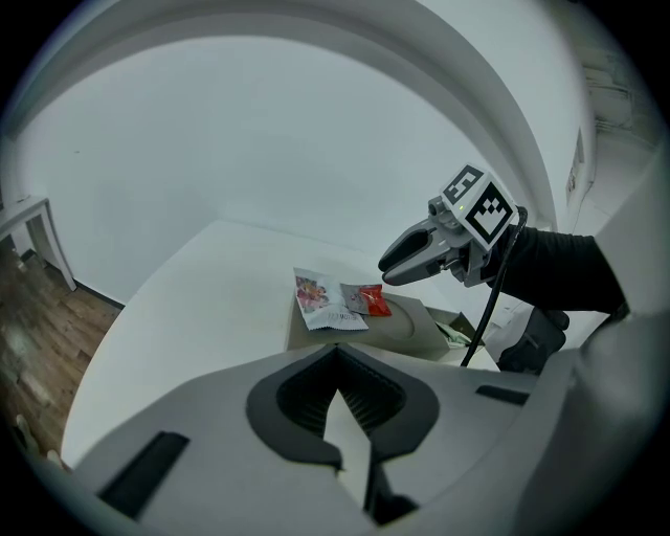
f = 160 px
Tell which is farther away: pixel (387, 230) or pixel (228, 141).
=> pixel (387, 230)
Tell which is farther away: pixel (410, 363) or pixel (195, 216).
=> pixel (195, 216)
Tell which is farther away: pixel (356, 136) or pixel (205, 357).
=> pixel (356, 136)
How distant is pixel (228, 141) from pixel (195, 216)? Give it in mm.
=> ~257 mm
